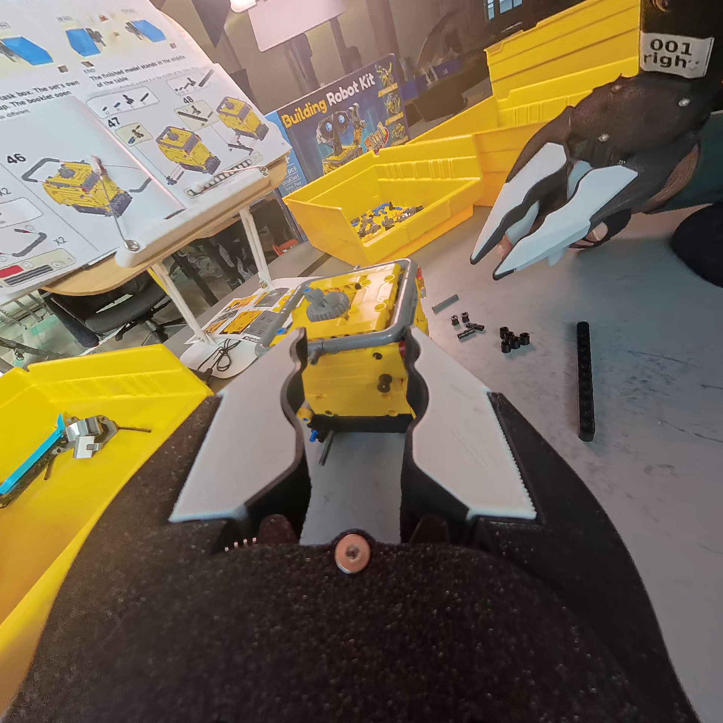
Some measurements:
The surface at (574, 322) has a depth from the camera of 0.249 meters.
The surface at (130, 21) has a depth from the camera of 0.341 meters.
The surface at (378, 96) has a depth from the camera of 0.600 meters.
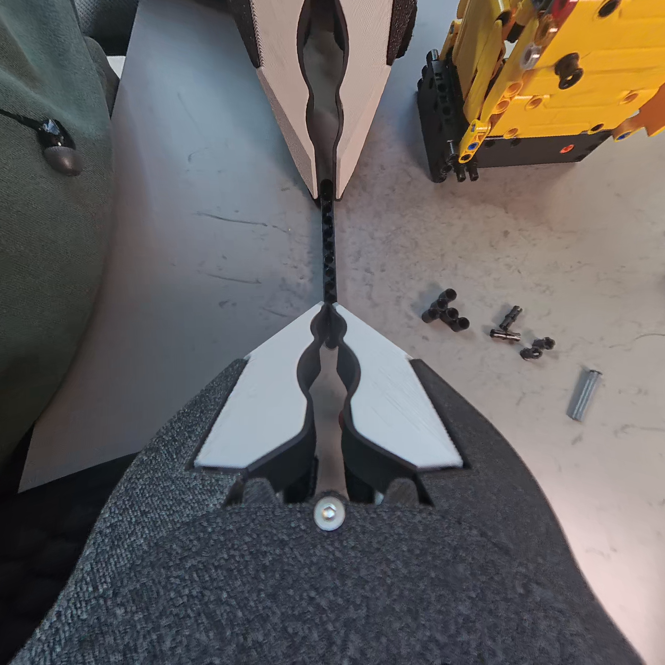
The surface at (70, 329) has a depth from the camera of 0.139 meters.
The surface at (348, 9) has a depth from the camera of 0.122 meters.
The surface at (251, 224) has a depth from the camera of 0.171 meters.
